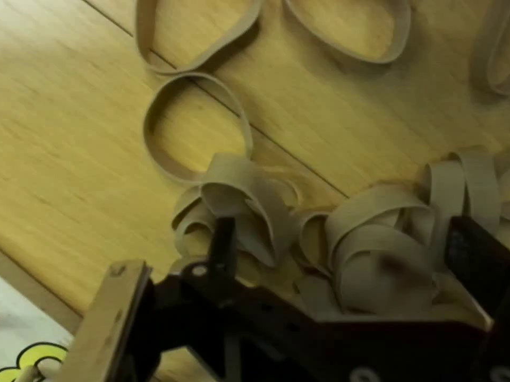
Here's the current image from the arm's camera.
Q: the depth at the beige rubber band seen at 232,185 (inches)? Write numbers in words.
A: six inches
